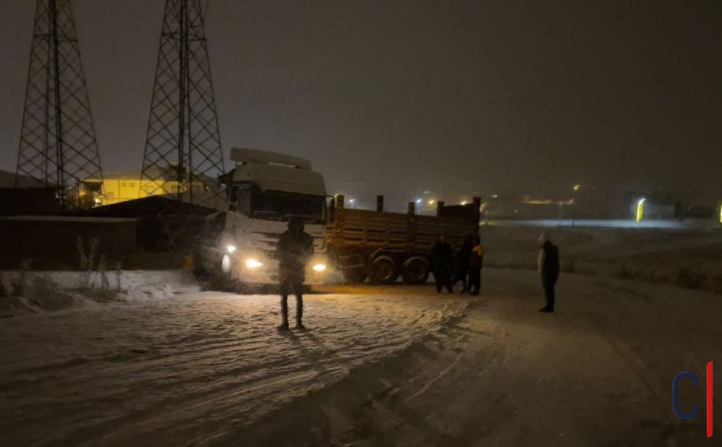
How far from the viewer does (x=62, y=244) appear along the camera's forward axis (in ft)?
59.6

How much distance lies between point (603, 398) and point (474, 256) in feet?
31.5

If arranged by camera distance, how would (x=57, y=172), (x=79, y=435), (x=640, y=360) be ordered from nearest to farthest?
(x=79, y=435), (x=640, y=360), (x=57, y=172)

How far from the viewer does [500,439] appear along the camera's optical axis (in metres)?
5.18

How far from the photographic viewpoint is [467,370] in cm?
754

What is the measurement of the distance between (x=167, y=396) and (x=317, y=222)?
11186mm

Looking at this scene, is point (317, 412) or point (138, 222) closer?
point (317, 412)

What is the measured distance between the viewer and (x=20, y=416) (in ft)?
16.1

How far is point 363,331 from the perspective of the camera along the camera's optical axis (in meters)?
9.62

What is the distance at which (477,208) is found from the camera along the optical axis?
22.9 metres

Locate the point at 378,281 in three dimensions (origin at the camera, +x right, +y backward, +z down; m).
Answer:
(0.62, -20.11, 1.99)

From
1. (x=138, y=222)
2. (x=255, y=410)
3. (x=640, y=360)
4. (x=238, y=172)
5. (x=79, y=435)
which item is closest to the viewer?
(x=79, y=435)

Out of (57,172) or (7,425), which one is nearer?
(7,425)

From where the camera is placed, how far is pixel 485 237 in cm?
4753

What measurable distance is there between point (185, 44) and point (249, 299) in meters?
20.3

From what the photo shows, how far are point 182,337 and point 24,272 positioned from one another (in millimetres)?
5115

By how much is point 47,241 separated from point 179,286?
5692 millimetres

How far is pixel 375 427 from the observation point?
527 centimetres

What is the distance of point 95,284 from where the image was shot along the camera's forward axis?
12.7 metres

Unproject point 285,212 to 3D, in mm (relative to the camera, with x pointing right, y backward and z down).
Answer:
(-2084, -16141, -299)

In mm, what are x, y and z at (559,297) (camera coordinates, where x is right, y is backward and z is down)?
(5707, -16781, 2135)

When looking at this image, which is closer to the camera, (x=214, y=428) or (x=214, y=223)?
(x=214, y=428)

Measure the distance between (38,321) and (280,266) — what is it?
3.79m
